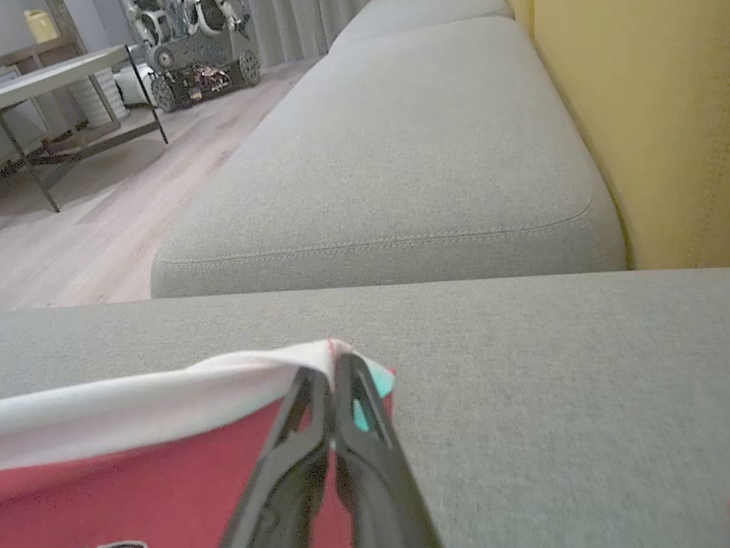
point (444,48) z distance from camera:
42 inches
point (125,109) z distance from camera:
129 inches
point (231,287) z distance from camera:
22 inches
point (699,48) z distance from camera:
15 inches
point (729,238) z distance from camera:
16 inches
point (3,179) z distance from camera:
103 inches
